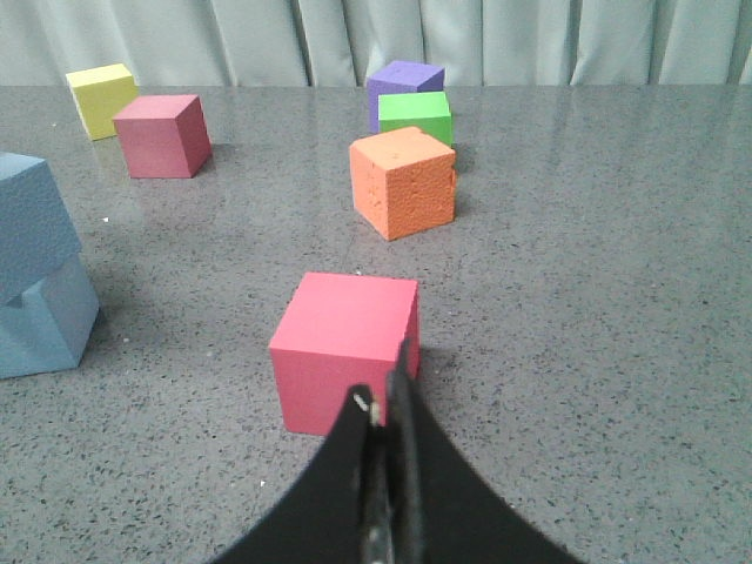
Q: Report the depth value at the purple block @ (403, 76). Use m. Format: JSON
A: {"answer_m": 0.581}
Q: Checking: how far is the red cube @ (162, 135) from my camera right now (m)? Format: JSON
A: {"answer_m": 0.529}
Q: How wide is the red cube @ (162, 135) where the fingers would close on it (m)? Format: JSON
A: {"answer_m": 0.081}
Q: Find the distance between the red cube @ (162, 135) and the purple block @ (403, 76). Use m. Format: JSON
A: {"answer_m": 0.239}
